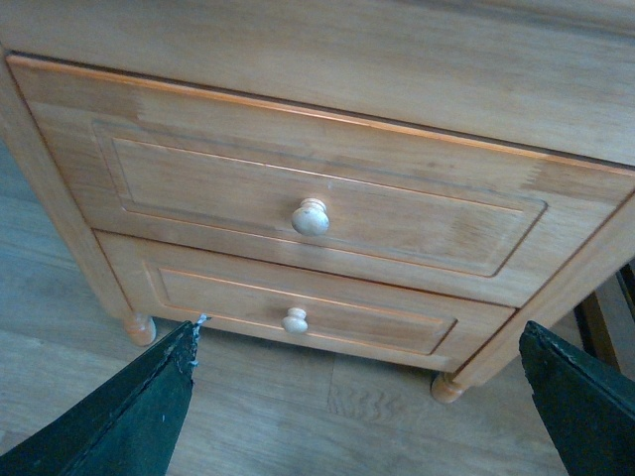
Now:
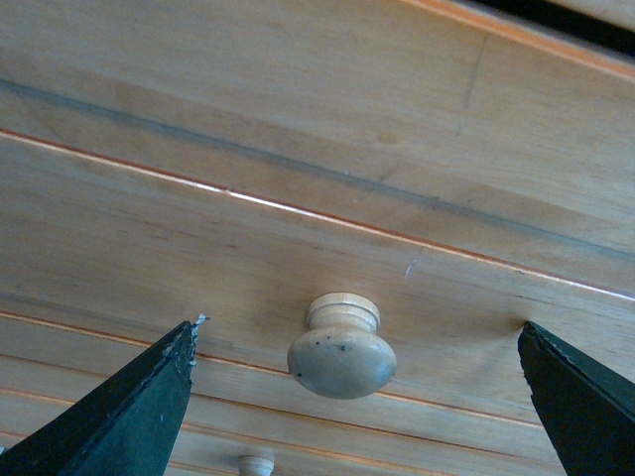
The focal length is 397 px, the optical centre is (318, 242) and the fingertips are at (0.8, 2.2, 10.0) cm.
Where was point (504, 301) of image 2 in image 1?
[367, 196]
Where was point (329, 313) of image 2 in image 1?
[304, 204]
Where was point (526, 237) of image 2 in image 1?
[362, 171]
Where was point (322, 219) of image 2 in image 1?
[296, 171]
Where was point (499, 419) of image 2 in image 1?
[397, 261]
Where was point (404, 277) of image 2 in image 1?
[329, 189]
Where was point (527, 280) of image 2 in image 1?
[370, 186]
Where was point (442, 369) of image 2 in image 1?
[359, 232]
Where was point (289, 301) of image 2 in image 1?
[292, 204]
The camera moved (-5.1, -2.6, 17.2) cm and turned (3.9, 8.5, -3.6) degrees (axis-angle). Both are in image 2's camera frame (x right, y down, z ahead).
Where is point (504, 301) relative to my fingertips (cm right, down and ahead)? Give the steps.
Same point in image 1: (367, 196)
Lens distortion: small
Without the rotation = (367, 196) rotated by (-3.9, -8.5, 3.6) degrees = (310, 225)
Disparity in x = 310 - 504 = -194 px
Pixels from centre = 310 - 318 = -8 px
Depth = (focal length · move right - pixels from centre · move ahead) / disparity = (397 · (-5.1) - (-8) · 17.2) / (-194) = (-2024.7 - (-137.6)) / (-194) = -1887.1 / (-194) = 9.7 cm
Right of the camera = (x - centre x) · depth / focal length = (504 - 318) · 9.7 / 397 = 4.5 cm
Down from the camera = (y - centre y) · depth / focal length = (301 - 242) · 9.7 / 397 = 1.4 cm
Offset = (right, down, depth) - fingertips = (4.5, 1.4, 9.7) - (0.8, 2.2, 10.0) = (3.7, -0.8, -0.3) cm
Would the fingertips close on that exact spot? maybe
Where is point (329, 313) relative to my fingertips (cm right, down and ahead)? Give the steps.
Same point in image 1: (304, 204)
Lens distortion: small
Without the rotation = (304, 204) rotated by (-3.9, -8.5, 3.6) degrees = (246, 228)
Disparity in y = 228 - 313 = -85 px
Pixels from centre = 228 - 242 = -14 px
Depth = (focal length · move down - pixels from centre · move ahead) / disparity = (397 · (-2.6) - (-14) · 17.2) / (-85) = (-1032.2 - (-240.8)) / (-85) = -791.4 / (-85) = 9.3 cm
Right of the camera = (x - centre x) · depth / focal length = (329 - 318) · 9.3 / 397 = 0.3 cm
Down from the camera = (y - centre y) · depth / focal length = (313 - 242) · 9.3 / 397 = 1.7 cm
Offset = (right, down, depth) - fingertips = (0.3, 1.7, 9.3) - (0.8, 2.2, 10.0) = (-0.5, -0.5, -0.7) cm
Would the fingertips close on that exact spot? yes
